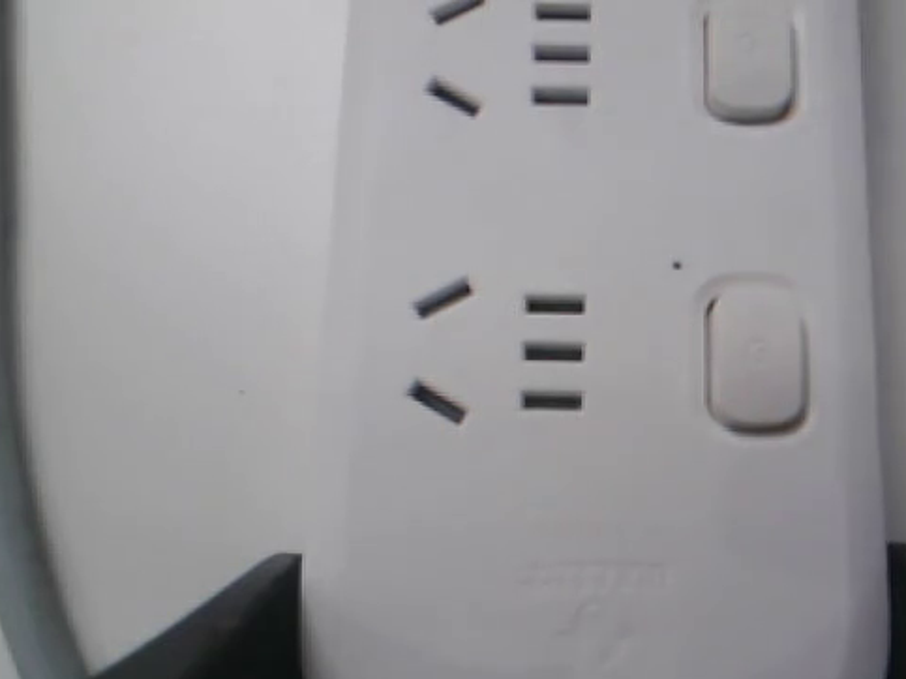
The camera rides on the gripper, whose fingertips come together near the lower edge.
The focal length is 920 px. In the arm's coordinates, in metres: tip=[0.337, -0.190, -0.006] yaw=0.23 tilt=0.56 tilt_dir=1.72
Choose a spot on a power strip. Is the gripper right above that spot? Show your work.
Power strip: at (597, 543)
Spot straight below the gripper: (596, 654)
Error right in the image ≈ -0.001 m
Error up in the image ≈ 0.013 m
Image right, in the arm's axes = (cos(yaw), sin(yaw)) = (cos(0.23), sin(0.23)) = (0.974, 0.228)
Image up, in the arm's axes = (-sin(yaw), cos(yaw)) = (-0.228, 0.974)
Move = error right × image right + error up × image up = -0.001 × (0.974, 0.228) + 0.013 × (-0.228, 0.974) = (-0.004, 0.012) m
Goal = tip + move = (0.337, -0.190) + (-0.004, 0.012) = (0.333, -0.178) m
Distance to move = √((-0.004)² + 0.012²) = 0.013 m
Lined up (within 0.02 m)? 0.013 < 0.02, so yes
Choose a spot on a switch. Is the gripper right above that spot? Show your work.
Switch: at (756, 327)
Spot straight below the gripper: (596, 654)
Error right in the image ≈ 0.018 m
Error up in the image ≈ 0.039 m
Image right, in the arm's axes = (cos(yaw), sin(yaw)) = (cos(0.23), sin(0.23)) = (0.974, 0.228)
Image up, in the arm's axes = (-sin(yaw), cos(yaw)) = (-0.228, 0.974)
Move = error right × image right + error up × image up = 0.018 × (0.974, 0.228) + 0.039 × (-0.228, 0.974) = (0.009, 0.042) m
Goal = tip + move = (0.337, -0.190) + (0.009, 0.042) = (0.346, -0.148) m
Distance to move = √(0.009² + 0.042²) = 0.043 m
Lined up (within 0.02 m)? 0.043 ≥ 0.02, so no
